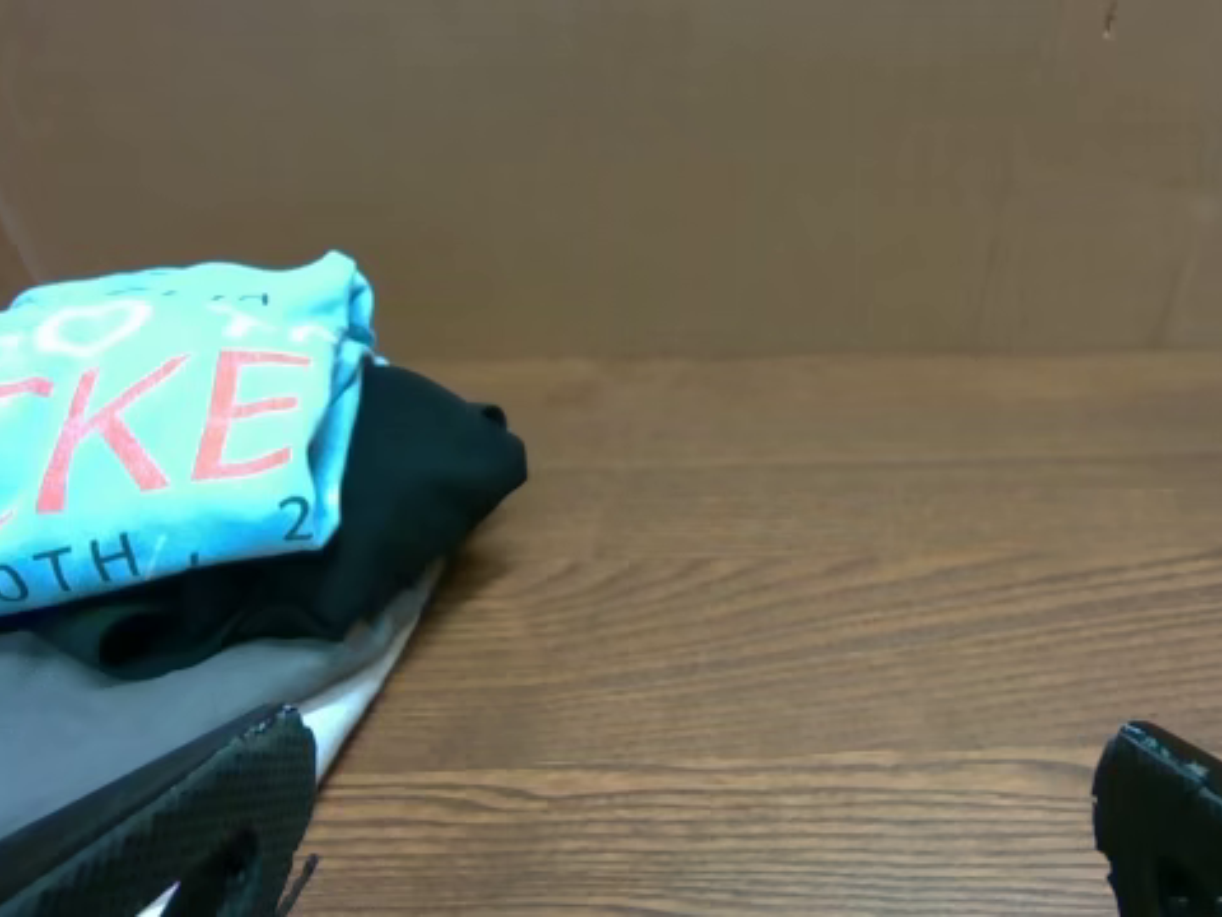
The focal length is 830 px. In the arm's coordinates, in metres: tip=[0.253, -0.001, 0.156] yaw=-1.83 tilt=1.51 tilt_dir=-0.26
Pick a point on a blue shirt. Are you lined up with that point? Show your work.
Blue shirt: at (110, 462)
Spot straight below the gripper: below the picture
Gap right in the picture ≈ -0.189 m
Gap up in the picture ≈ 0.160 m
Picture right, in the arm's axes = (cos(yaw), sin(yaw)) = (cos(-1.83), sin(-1.83)) = (-0.256, -0.967)
Picture up, in the arm's axes = (-sin(yaw), cos(yaw)) = (0.967, -0.256)
Move = gap right · picture right + gap up · picture up = -0.189 · (-0.256, -0.967) + 0.160 · (0.967, -0.256) = (0.203, 0.142) m
Target = tip + move = (0.253, -0.001) + (0.203, 0.142) = (0.456, 0.141) m
Distance to move = √(0.203² + 0.142²) = 0.248 m
Lined up (within 0.02 m)? 0.248 ≥ 0.02, so no
